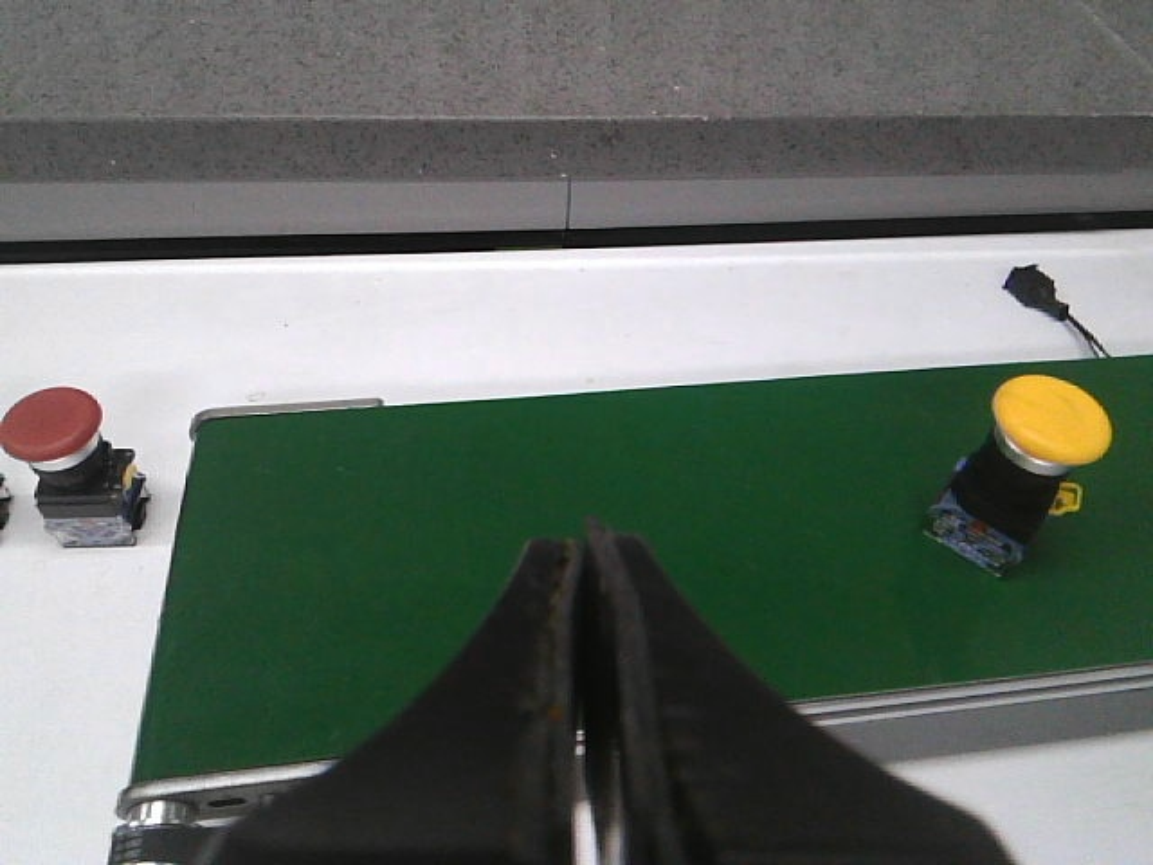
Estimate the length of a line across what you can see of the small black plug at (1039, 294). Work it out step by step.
Actual span ≈ 4.3 cm
Opposite edges: (1012, 270), (1066, 317)
Span in pixels = √((1066 - 1012)² + (317 - 270)²) = 72 px
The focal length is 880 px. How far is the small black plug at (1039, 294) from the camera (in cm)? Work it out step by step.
Depth = focal length × actual span / span in pixels = 880 × 4.3 / 72 = 52.6 cm
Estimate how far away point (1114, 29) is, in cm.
60.9
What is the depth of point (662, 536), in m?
0.348
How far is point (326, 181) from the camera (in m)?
0.520
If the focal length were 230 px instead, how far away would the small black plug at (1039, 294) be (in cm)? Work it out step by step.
Depth = focal length × actual span / span in pixels = 230 × 4.3 / 72 = 13.7 cm
